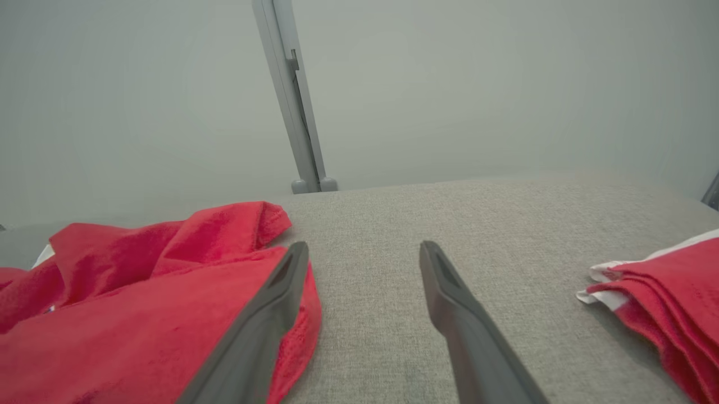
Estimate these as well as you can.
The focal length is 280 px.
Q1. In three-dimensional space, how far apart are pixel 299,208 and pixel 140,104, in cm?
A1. 52.6

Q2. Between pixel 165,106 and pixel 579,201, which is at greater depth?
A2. pixel 165,106

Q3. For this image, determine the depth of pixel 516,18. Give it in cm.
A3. 46.3

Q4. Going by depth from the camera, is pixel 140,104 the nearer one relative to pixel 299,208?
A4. No.

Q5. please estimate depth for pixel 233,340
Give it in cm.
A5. 6.5

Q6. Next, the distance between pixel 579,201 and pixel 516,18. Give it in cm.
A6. 39.0

